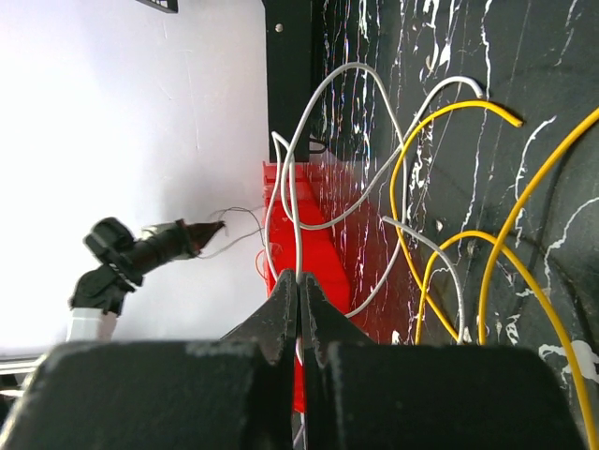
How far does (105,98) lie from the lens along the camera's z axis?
697mm

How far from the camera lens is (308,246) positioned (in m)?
0.426

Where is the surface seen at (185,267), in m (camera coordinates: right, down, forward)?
(-0.281, 0.092, 0.875)

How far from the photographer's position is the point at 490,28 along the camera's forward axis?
0.124 meters

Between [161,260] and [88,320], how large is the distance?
149 millimetres

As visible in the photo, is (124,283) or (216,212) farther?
(216,212)

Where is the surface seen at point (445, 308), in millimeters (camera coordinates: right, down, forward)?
(64, 36, 165)

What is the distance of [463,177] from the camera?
0.476ft

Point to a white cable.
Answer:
(297, 246)

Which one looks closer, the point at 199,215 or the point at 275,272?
the point at 275,272

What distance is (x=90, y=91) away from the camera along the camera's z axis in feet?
2.261

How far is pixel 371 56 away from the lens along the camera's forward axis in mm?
258

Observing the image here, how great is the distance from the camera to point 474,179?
138mm

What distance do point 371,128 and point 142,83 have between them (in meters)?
0.591

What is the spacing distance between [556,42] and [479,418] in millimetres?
108

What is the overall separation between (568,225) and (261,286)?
85.5cm

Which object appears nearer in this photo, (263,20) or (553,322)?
(553,322)

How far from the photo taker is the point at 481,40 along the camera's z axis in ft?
0.425
